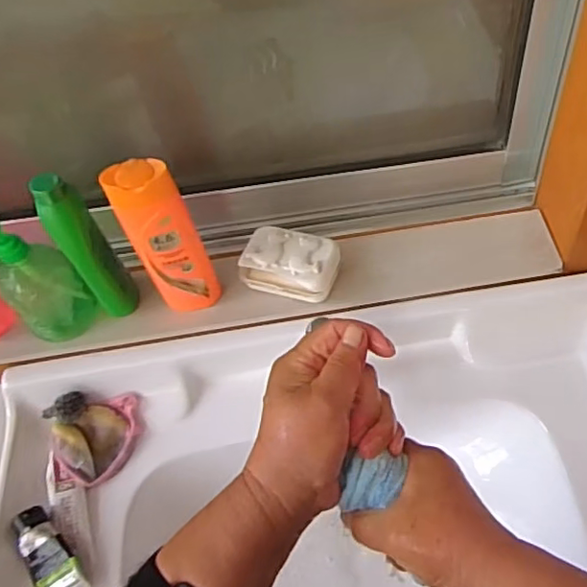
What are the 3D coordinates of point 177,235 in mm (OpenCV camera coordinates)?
(-116, -64, 686)

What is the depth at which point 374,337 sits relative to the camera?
1.262ft

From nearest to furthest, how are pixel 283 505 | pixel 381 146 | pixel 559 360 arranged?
pixel 283 505
pixel 559 360
pixel 381 146

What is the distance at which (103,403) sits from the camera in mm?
804

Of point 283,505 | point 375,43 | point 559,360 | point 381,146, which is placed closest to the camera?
point 283,505

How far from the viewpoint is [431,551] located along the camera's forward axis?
33.4 centimetres

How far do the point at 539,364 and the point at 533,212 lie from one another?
0.704ft

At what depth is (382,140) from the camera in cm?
84.3

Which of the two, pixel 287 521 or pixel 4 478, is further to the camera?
pixel 4 478

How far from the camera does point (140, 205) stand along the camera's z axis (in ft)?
2.11

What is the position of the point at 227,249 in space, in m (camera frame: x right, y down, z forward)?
(-0.078, -0.059, 0.837)

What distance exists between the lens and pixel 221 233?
33.98 inches

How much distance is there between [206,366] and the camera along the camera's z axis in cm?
81.7

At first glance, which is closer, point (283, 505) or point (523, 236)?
point (283, 505)

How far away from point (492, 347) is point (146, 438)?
0.47m

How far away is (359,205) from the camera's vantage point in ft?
2.90

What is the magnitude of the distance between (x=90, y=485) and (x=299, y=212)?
0.44 metres

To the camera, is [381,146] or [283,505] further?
[381,146]

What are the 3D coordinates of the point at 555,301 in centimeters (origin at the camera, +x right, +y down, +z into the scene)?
(35.9, 1.0, 76.2)

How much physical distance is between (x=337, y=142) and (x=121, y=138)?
286 mm

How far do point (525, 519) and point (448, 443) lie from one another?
0.12 m

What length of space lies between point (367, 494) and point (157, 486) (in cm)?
47.2

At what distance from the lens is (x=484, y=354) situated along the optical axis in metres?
0.79
